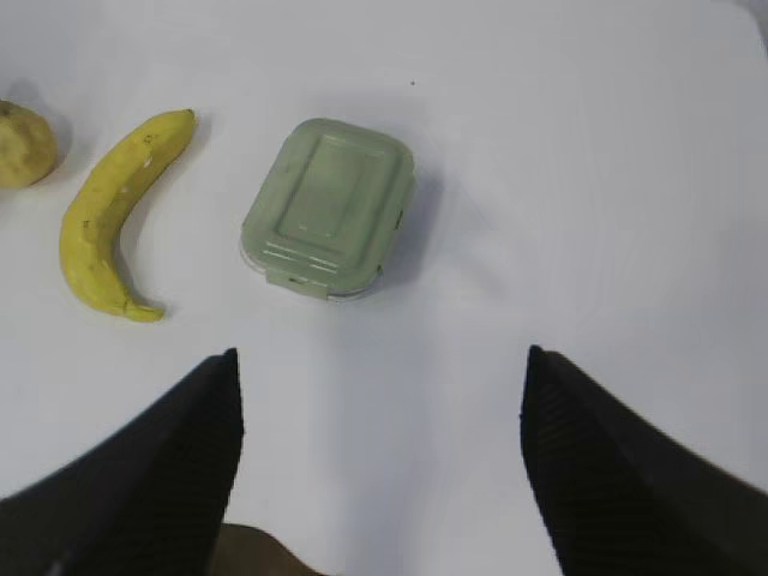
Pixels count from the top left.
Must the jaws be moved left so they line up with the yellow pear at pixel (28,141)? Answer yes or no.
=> yes
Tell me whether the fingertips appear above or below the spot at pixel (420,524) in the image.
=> In the image, the fingertips are above the spot at pixel (420,524).
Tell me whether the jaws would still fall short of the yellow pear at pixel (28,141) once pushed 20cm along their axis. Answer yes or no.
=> yes
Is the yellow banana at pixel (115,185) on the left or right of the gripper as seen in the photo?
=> Easy: left.
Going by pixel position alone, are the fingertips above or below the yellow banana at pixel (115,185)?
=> In the picture, the fingertips are below the yellow banana at pixel (115,185).
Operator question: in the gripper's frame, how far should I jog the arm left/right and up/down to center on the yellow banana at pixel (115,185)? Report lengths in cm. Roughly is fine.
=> Move the gripper 20cm left and 6cm down.
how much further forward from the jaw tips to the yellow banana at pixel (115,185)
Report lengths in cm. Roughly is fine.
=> Approximately 34cm.
